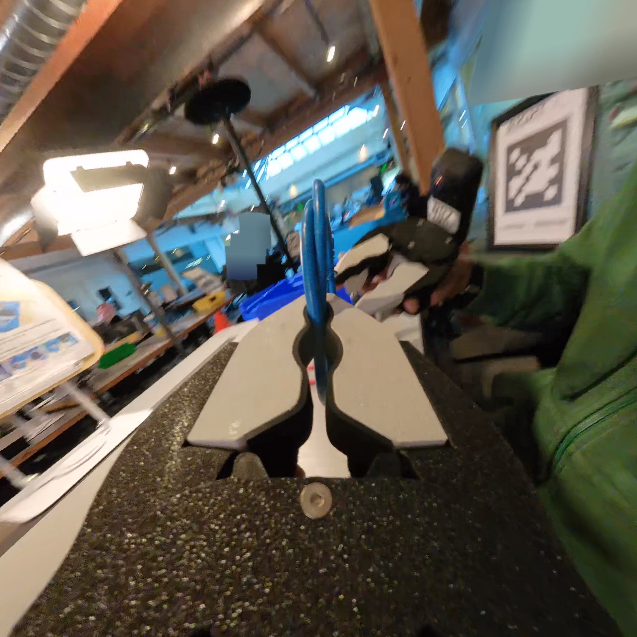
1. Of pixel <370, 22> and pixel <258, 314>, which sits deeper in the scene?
Pixel <370, 22>
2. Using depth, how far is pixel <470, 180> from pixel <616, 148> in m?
Roughly 4.28 metres
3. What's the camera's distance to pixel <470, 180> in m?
Roughly 0.23 metres
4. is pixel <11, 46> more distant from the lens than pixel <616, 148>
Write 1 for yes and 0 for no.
0
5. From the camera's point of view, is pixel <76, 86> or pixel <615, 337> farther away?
Pixel <76, 86>
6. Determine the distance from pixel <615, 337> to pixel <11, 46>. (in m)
Roughly 2.92 metres
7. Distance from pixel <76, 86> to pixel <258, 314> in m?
Roughly 2.99 metres
